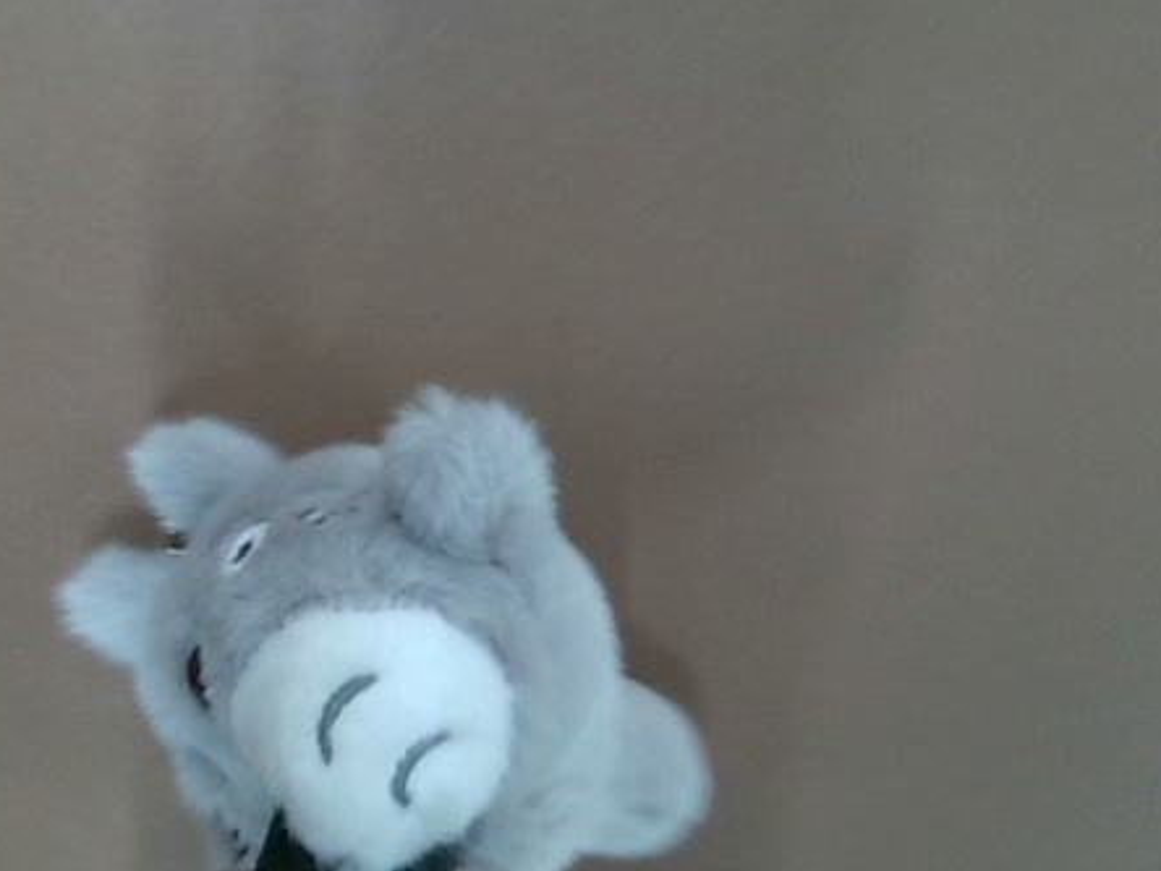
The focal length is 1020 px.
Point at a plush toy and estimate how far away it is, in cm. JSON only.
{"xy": [370, 642], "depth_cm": 13.5}
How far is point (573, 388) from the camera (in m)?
0.19
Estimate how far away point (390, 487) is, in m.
0.15
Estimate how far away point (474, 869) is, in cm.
12.9
